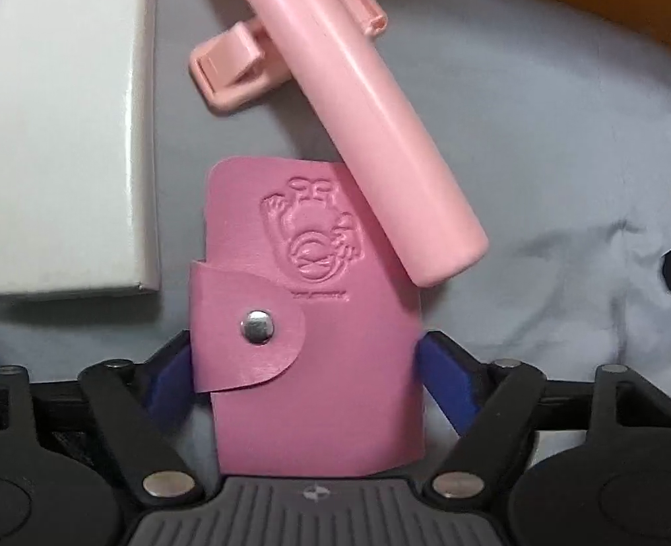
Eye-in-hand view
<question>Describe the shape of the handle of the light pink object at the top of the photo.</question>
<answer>It is a long, straight cylinder with a blunt, rounded end.</answer>
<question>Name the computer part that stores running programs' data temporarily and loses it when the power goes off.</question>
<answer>RAM</answer>
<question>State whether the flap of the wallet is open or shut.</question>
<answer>Snapped shut</answer>
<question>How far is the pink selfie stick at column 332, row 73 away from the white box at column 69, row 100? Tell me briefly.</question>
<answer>Close to 8.1 centimetres.</answer>
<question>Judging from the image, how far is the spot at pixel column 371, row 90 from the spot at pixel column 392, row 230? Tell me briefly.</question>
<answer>Approximately 4.2 centimetres.</answer>
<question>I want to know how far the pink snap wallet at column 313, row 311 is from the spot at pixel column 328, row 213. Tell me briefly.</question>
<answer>About 2.9 centimetres.</answer>
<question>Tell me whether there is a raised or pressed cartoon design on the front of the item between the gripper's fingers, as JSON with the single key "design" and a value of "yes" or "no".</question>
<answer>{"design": "yes"}</answer>
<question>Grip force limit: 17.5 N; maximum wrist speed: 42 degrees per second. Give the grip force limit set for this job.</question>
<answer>17.5 N</answer>
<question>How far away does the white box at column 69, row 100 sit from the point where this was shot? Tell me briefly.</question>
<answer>About 12.7 centimetres from the camera.</answer>
